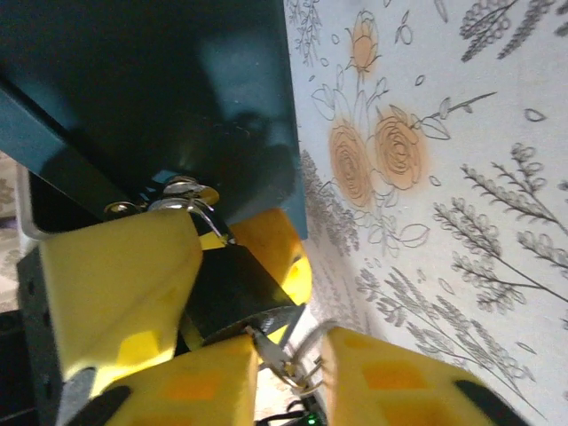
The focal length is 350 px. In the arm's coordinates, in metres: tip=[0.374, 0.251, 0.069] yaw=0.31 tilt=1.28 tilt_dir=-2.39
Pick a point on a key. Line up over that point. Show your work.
Key: at (271, 348)
Going straight down, the gripper lands at: (467, 281)
Offset right in the picture ~ -0.001 m
Offset up in the picture ~ 0.000 m
Picture right, in the arm's axes = (cos(yaw), sin(yaw)) = (cos(0.31), sin(0.31)) = (0.952, 0.305)
Picture up, in the arm's axes = (-sin(yaw), cos(yaw)) = (-0.305, 0.952)
Move = offset right * picture right + offset up * picture up = -0.001 * (0.952, 0.305) + 0.000 * (-0.305, 0.952) = (-0.001, 0.000) m
New position = tip + move = (0.374, 0.251) + (-0.001, 0.000) = (0.373, 0.251) m
Length of the move = sqrt((-0.001)**2 + 0.000**2) = 0.001 m
Lined up already (within 0.02 m)? 0.001 < 0.02, so yes
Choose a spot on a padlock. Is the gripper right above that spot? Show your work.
Padlock: at (232, 288)
Going straight down, the gripper lands at: (467, 281)
Offset right in the picture ~ -0.014 m
Offset up in the picture ~ 0.013 m (measured in the arm's xy plane; from this camera angle, the point appears below the landing spot)
Picture right, in the arm's axes = (cos(yaw), sin(yaw)) = (cos(0.31), sin(0.31)) = (0.952, 0.305)
Picture up, in the arm's axes = (-sin(yaw), cos(yaw)) = (-0.305, 0.952)
Move = offset right * picture right + offset up * picture up = -0.014 * (0.952, 0.305) + 0.013 * (-0.305, 0.952) = (-0.017, 0.008) m
New position = tip + move = (0.374, 0.251) + (-0.017, 0.008) = (0.357, 0.259) m
Length of the move = sqrt((-0.017)**2 + 0.008**2) = 0.019 m
Lined up (within 0.02 m)? 0.019 < 0.02, so yes
